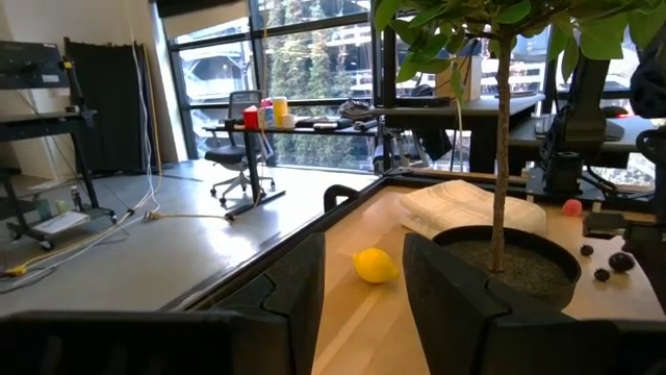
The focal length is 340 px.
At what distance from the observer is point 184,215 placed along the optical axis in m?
2.982

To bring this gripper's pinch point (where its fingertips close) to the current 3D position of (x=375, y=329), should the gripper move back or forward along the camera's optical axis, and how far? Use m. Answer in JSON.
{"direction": "forward", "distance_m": 0.245}

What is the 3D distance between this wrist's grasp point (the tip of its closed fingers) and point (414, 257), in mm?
20

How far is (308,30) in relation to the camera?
3465 millimetres

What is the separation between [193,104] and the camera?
439.4 centimetres

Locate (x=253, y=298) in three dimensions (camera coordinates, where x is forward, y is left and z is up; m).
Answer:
(0.064, 0.016, -0.020)

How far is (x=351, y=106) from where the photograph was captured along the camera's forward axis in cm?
257.8

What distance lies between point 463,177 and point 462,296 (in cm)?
82.4

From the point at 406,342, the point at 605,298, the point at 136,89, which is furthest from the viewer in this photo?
the point at 136,89

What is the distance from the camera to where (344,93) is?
136.80 inches

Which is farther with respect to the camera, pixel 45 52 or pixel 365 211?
pixel 45 52

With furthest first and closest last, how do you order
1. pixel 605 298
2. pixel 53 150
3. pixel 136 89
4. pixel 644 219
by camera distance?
pixel 136 89 > pixel 53 150 > pixel 644 219 > pixel 605 298

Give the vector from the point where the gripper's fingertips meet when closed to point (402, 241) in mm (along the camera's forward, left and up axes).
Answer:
(435, -97, -62)

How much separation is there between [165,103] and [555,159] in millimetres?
4524

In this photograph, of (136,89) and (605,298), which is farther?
(136,89)

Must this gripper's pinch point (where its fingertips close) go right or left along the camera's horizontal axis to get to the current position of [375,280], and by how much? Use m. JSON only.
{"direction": "right", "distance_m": 0.039}

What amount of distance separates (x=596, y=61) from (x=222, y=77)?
4.206m

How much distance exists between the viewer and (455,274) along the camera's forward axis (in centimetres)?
7.6

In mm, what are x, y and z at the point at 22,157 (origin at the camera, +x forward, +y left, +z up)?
(3673, 3459, 365)

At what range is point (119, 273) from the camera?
209.8 cm

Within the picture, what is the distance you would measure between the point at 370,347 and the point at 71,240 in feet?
10.168

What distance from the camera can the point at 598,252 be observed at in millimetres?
474

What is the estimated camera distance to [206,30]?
4.061 m

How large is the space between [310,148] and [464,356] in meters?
3.839

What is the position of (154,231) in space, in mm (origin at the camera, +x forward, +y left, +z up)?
(2686, 1458, -328)

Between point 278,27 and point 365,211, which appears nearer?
point 365,211

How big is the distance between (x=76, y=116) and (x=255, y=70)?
74.63 inches
